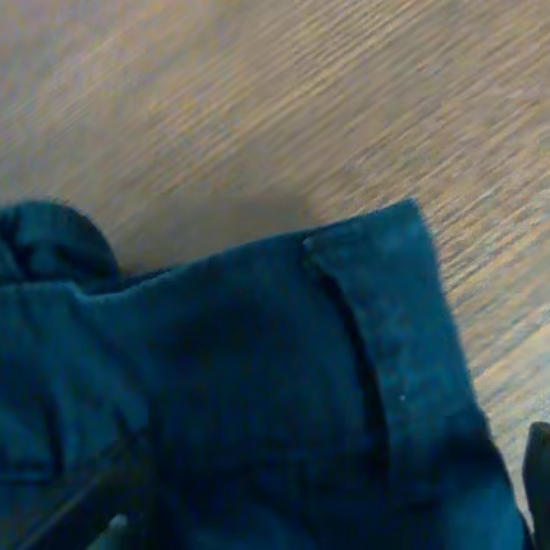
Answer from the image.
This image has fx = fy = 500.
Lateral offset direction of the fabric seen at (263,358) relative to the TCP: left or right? Left.
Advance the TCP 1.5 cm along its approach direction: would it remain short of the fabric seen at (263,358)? Yes.
